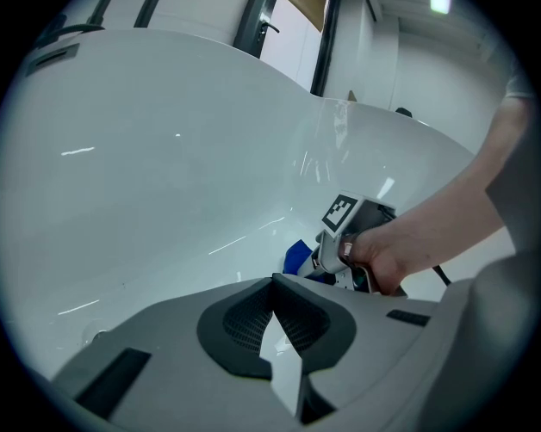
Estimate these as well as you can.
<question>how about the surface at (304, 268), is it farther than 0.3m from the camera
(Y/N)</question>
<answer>N</answer>
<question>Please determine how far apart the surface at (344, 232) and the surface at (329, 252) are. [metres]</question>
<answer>approximately 0.031m</answer>
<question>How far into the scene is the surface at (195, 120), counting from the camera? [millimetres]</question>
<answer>approximately 201mm</answer>
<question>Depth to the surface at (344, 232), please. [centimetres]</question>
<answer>approximately 15.1cm</answer>
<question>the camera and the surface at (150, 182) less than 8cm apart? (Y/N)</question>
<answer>N</answer>
